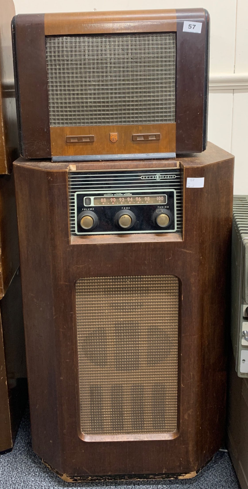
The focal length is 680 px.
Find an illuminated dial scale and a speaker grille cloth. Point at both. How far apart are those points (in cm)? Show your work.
Illuminated dial scale: at (125, 212), depth ≈ 161.0 cm
Speaker grille cloth: at (127, 354), depth ≈ 170.8 cm
Gap across the image ≈ 35.6 cm
Depth gap = 170.8 - 161.0 = 9.8 cm
Total distance = √(gap across the image² + depth gap²) = √(35.6² + 9.8²) = 36.9 cm
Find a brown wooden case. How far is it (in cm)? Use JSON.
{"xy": [122, 260], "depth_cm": 162.5}
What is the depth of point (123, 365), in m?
1.715
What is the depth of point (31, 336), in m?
1.731
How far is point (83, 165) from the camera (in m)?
1.599
